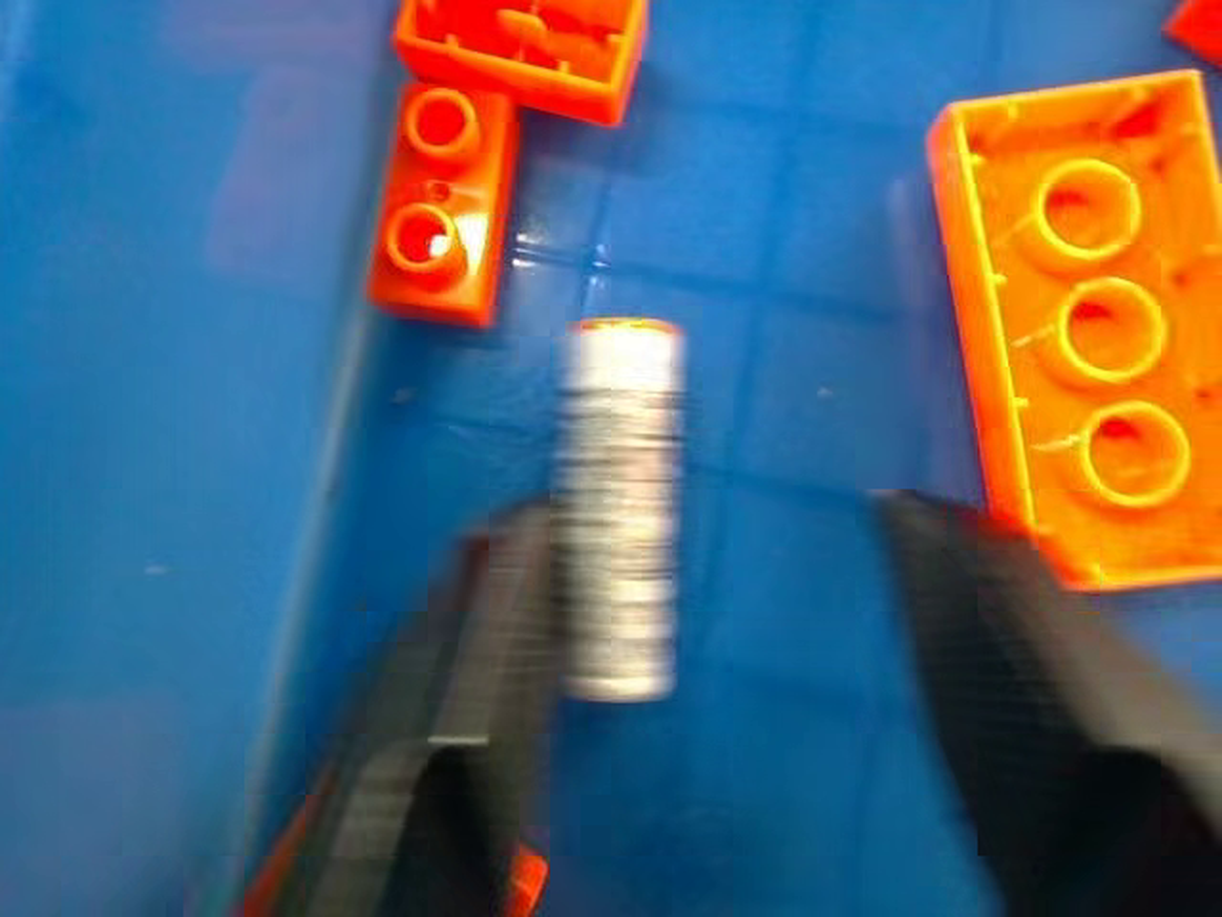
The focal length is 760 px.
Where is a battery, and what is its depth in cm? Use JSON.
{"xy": [621, 428], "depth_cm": 10.8}
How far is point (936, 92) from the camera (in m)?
0.12
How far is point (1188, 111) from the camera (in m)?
0.10
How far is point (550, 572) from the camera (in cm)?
9.7
